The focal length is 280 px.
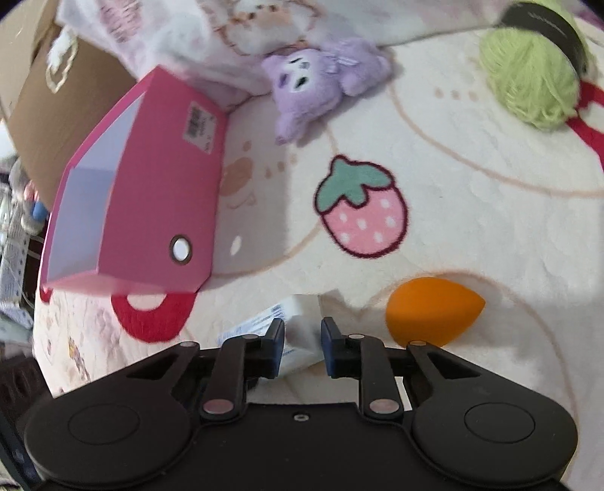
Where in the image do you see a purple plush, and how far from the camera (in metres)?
[313, 79], 0.188 metres

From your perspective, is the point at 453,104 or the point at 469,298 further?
the point at 453,104

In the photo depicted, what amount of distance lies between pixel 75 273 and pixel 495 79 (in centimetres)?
54.7

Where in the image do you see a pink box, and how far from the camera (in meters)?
(150,196), 0.195 meters

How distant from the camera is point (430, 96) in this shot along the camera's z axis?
0.566ft

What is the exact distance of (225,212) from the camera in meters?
0.26

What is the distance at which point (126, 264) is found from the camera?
0.17 meters

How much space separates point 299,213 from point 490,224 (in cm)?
13.8

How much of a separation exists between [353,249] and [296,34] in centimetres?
20.6

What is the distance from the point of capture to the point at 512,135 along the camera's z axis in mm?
138

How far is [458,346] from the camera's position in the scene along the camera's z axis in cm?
13.8

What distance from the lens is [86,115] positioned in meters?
0.35

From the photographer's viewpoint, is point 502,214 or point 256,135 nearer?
point 502,214

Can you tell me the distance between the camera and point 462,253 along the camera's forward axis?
0.491 feet

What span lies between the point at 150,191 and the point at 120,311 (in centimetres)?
22.2

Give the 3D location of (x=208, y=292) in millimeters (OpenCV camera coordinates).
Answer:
(-85, 28, 247)

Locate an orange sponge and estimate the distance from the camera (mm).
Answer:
(430, 309), 131 mm

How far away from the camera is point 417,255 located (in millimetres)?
164

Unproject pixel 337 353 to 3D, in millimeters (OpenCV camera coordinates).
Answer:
(13, 32, 96)
